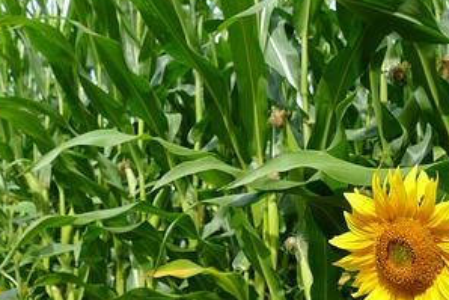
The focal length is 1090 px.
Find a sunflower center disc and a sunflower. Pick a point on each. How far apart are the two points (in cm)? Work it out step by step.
Sunflower center disc: at (409, 255), depth ≈ 104.8 cm
Sunflower: at (412, 255), depth ≈ 104.5 cm
Gap in the image plane ≈ 0.3 cm
Depth gap = 104.8 - 104.5 = 0.3 cm
Distance = √(gap in the image plane² + depth gap²) = √(0.3² + 0.3²) = 0.4 cm
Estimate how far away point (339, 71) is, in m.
1.517
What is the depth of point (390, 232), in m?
1.055
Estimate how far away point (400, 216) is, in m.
1.057
